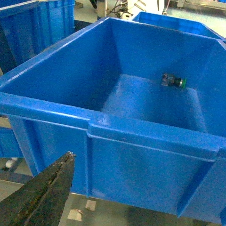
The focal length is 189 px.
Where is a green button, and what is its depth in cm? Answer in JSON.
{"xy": [174, 81], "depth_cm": 60.8}
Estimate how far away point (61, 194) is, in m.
0.085
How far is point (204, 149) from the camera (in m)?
0.167
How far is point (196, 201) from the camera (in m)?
0.243
